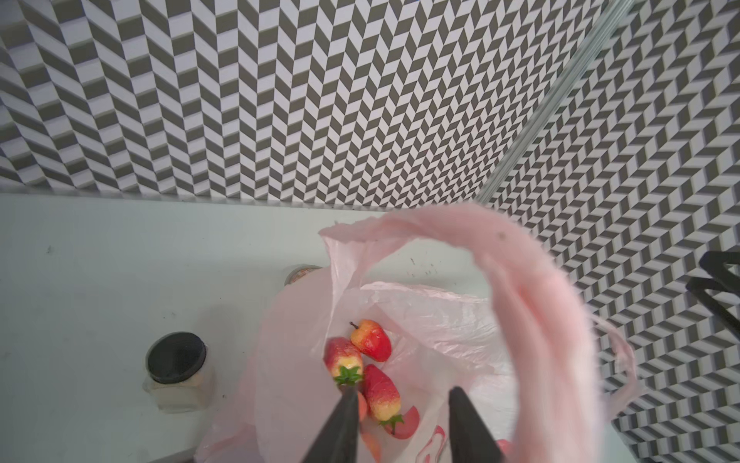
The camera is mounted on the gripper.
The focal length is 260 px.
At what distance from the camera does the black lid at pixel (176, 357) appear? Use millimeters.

Maybe 243 millimeters.

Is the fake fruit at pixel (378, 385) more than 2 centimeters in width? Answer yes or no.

yes

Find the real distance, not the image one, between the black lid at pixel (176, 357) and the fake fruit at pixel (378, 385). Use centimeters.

That's roughly 22.2 centimeters.

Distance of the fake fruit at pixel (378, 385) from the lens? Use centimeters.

The camera is 34.2 centimeters from the fake fruit at pixel (378, 385).

